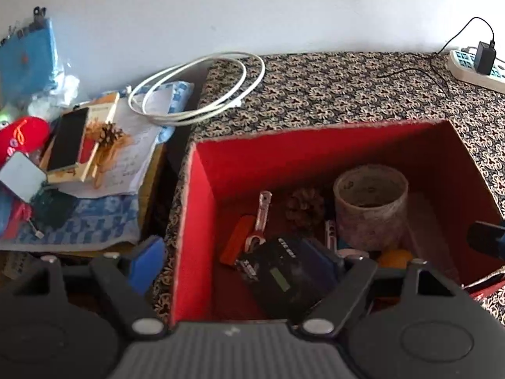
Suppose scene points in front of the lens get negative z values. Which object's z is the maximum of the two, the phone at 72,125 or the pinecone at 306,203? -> the pinecone
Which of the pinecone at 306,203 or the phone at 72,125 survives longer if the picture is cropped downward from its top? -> the pinecone
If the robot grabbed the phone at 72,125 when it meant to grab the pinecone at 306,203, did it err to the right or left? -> left
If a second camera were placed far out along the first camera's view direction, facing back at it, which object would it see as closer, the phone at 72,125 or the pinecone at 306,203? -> the phone
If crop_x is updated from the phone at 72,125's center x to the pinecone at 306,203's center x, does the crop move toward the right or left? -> right
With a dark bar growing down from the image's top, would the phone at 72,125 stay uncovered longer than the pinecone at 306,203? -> no
